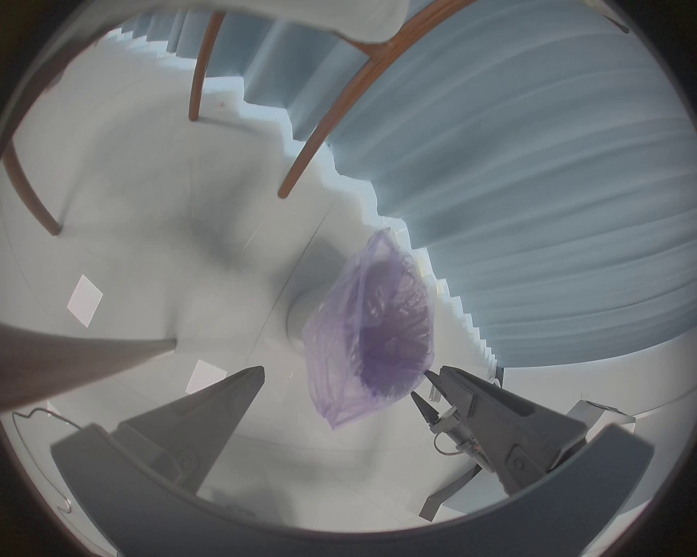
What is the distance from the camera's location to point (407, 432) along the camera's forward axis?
22.79 inches

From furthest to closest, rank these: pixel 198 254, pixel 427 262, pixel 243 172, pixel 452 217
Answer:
1. pixel 427 262
2. pixel 452 217
3. pixel 243 172
4. pixel 198 254

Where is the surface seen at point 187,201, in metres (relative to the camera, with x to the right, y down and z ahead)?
(-0.341, -0.167, 0.302)

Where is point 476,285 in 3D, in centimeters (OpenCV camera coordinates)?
(59.7, 2.8, 77.4)

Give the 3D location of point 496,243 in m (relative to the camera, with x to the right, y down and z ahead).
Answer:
(0.551, -0.135, 0.582)

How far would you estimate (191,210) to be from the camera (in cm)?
30.6

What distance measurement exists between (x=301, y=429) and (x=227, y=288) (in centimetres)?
35.5

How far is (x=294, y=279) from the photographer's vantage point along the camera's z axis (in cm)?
43.3

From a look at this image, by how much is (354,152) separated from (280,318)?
0.478 meters

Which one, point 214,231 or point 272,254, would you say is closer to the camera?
point 214,231

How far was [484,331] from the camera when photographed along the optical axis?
1.115 metres

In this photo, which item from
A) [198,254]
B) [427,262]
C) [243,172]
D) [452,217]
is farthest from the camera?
[427,262]

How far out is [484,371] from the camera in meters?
1.280

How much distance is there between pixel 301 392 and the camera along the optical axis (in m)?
0.383

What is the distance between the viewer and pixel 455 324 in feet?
3.082

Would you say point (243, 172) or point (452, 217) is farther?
point (452, 217)

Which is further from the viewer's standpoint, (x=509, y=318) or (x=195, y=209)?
(x=509, y=318)

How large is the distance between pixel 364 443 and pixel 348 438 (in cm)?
7.5

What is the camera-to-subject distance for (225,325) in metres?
0.321

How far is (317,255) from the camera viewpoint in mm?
485

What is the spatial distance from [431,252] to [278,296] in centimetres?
66.7

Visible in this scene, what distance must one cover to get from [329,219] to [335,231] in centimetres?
3.9

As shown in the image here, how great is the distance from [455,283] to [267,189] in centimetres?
86.4
